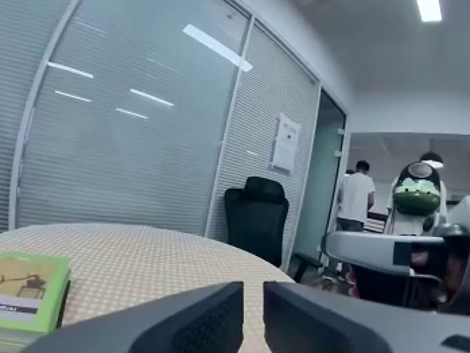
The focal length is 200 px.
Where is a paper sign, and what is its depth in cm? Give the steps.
Position in the image: (284, 144)
Edge pixels: (281, 169), (290, 118)
Apparent span = sqrt((290 - 281)^2 + (169 - 118)^2) = 52 px
Actual span ≈ 47.1 cm
Depth = focal length * actual span / apparent span = 200 * 47.1 / 52 = 181.2 cm
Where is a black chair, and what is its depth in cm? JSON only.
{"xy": [256, 220], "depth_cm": 140.3}
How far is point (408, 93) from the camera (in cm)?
220.2
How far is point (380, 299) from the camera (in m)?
0.15
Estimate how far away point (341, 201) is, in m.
2.74
